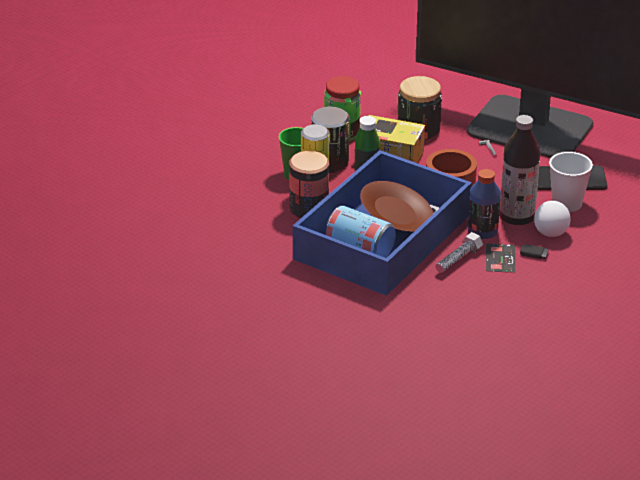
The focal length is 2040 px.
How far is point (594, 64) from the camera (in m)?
3.940
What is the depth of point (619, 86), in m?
3.940
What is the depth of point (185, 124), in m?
4.095
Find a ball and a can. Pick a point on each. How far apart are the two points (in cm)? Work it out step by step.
Ball: pixel (552, 219), depth ≈ 374.2 cm
Can: pixel (361, 231), depth ≈ 367.9 cm
Gap across the image ≈ 35.2 cm
Depth gap = 374.2 - 367.9 = 6.3 cm
Straight-line distance = √(gap across the image² + depth gap²) = √(35.2² + 6.3²) = 35.8 cm
